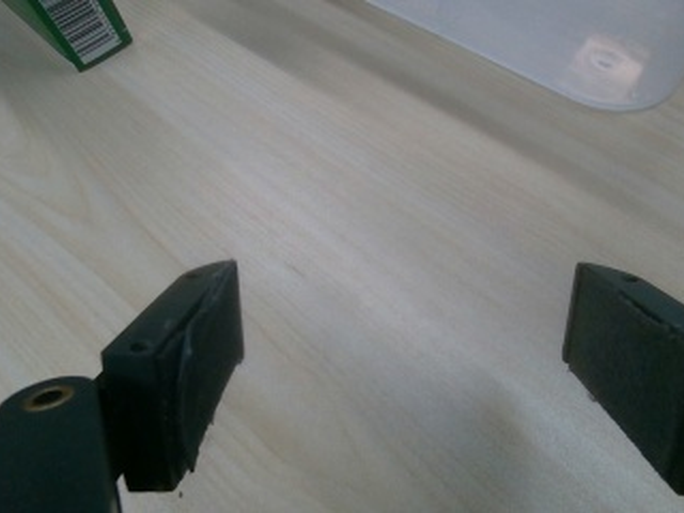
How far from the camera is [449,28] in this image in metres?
0.206

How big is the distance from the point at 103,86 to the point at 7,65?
51 mm

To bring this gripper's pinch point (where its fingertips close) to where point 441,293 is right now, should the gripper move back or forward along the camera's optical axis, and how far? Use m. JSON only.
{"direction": "forward", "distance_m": 0.035}

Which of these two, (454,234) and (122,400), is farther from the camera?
(454,234)

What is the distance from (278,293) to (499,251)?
0.074m

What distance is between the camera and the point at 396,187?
16.8 cm

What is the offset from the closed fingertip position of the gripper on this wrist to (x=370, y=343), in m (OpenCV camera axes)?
(-0.004, 0.020, 0.029)

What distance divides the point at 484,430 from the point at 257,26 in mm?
194

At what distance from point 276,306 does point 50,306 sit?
7.4cm

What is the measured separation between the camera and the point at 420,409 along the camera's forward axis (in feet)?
0.430

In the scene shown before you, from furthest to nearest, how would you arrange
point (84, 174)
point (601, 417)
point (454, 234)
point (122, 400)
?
point (84, 174)
point (454, 234)
point (601, 417)
point (122, 400)

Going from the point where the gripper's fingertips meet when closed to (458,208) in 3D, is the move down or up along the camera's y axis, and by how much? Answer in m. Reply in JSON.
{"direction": "up", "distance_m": 0.023}

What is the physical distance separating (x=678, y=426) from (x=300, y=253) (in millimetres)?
114

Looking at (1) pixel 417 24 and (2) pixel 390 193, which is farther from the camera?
(1) pixel 417 24

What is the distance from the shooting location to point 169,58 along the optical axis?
209 mm

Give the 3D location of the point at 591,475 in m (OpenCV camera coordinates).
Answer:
(0.066, 0.058, 0.120)

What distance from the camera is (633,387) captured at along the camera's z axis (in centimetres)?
7.6

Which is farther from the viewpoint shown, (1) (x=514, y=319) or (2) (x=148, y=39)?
(2) (x=148, y=39)

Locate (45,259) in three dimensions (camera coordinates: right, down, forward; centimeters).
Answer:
(-10.1, 0.1, 16.2)

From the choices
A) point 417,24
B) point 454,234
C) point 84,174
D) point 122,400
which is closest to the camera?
point 122,400

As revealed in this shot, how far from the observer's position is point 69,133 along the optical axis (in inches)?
7.49

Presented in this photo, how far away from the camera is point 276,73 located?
200 millimetres

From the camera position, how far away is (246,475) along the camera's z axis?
0.413 feet

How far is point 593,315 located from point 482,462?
58 millimetres

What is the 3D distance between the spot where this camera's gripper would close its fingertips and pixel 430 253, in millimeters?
46

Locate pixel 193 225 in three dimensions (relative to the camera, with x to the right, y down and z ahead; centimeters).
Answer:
(-5.2, -1.1, 16.5)

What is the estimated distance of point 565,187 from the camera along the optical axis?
16.3cm
